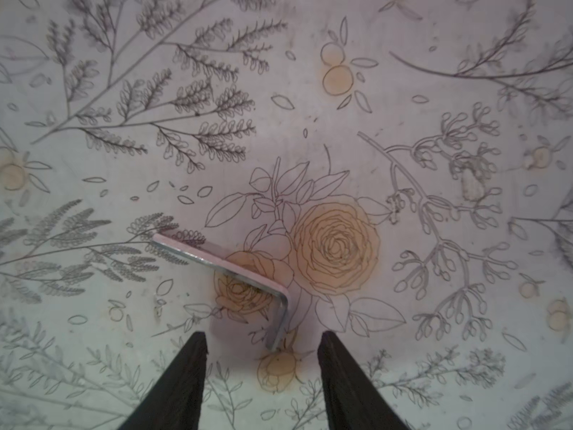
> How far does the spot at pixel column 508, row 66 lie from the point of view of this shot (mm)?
The spot at pixel column 508, row 66 sits about 110 mm away.
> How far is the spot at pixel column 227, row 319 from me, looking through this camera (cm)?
The spot at pixel column 227, row 319 sits about 10.4 cm away.
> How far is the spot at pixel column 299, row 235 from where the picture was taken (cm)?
10.5 cm.
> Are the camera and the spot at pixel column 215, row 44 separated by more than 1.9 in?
Yes.
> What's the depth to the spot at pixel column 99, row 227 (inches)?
Around 3.7 in.
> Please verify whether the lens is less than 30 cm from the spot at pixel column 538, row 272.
Yes.
